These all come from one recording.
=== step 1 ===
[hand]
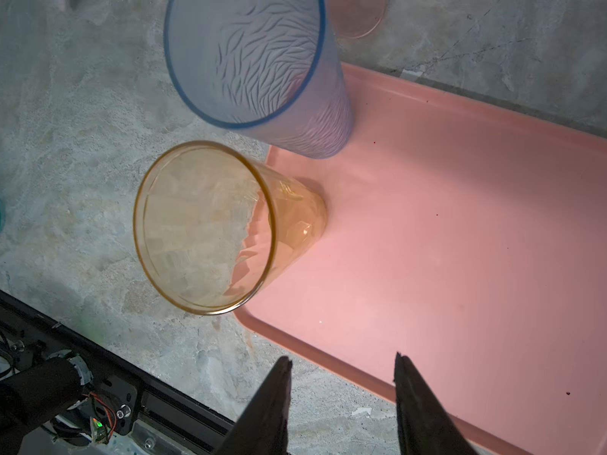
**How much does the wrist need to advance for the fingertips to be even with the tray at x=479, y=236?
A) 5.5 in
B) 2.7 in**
A)

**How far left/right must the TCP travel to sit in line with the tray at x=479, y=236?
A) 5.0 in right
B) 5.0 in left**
A)

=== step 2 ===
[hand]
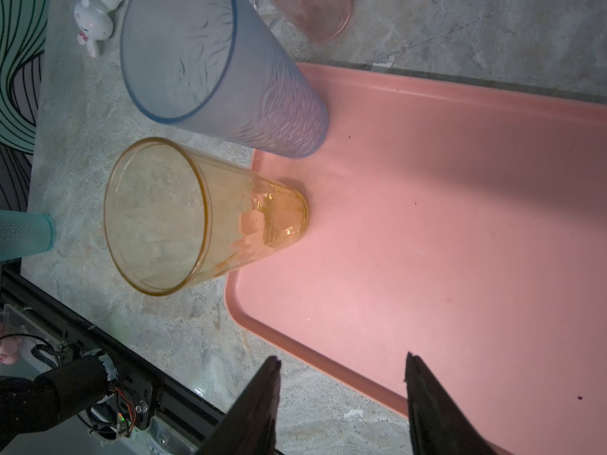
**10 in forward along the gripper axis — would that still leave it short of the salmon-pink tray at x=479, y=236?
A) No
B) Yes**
A)

